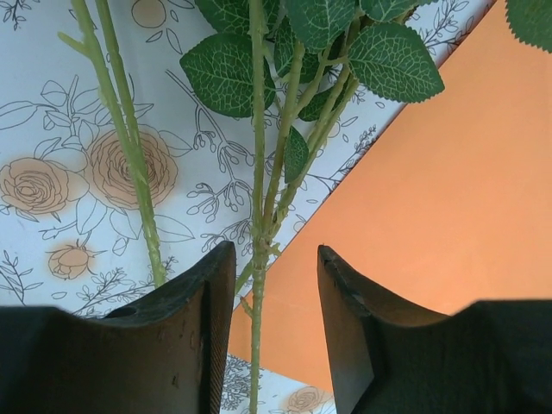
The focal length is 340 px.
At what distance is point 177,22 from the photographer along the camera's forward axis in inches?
5.33

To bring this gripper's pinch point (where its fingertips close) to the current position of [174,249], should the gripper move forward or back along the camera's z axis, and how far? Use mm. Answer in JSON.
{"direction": "forward", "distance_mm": 25}

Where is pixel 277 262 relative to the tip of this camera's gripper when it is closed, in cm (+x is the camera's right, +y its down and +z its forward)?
(0.1, 1.2, 4.3)

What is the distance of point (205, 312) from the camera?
3.84 inches

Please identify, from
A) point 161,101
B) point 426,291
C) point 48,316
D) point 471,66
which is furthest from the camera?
point 426,291

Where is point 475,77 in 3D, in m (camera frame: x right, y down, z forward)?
(0.107, -0.069, 0.176)

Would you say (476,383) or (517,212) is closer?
(476,383)

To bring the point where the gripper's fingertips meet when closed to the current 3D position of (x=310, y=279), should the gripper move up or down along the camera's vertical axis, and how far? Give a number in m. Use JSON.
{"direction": "down", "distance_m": 0.024}

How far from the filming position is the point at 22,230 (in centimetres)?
15.3

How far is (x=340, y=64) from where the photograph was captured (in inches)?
6.00

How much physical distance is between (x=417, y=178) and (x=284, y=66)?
0.346 ft

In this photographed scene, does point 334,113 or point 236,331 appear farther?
point 236,331

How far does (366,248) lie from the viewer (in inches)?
8.02

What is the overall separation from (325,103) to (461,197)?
0.378 ft

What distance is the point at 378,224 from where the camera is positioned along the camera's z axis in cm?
19.9

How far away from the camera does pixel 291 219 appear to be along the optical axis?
183mm

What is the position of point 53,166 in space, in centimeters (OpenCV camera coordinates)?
(-9.5, -1.8, 14.5)

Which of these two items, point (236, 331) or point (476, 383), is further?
point (236, 331)

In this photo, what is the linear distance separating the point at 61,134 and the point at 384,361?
0.485ft

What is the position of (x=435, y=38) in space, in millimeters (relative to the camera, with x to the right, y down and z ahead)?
(80, -83, 163)

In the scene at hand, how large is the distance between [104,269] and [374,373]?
14.7 cm

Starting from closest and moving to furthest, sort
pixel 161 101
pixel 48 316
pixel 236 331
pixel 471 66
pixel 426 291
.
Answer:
pixel 48 316 → pixel 161 101 → pixel 471 66 → pixel 236 331 → pixel 426 291

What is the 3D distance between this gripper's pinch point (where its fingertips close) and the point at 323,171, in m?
0.053

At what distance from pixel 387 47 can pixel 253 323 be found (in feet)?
0.500

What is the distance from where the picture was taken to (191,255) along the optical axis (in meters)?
0.178

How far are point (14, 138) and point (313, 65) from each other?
127 mm

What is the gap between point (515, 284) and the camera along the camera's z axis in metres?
0.251
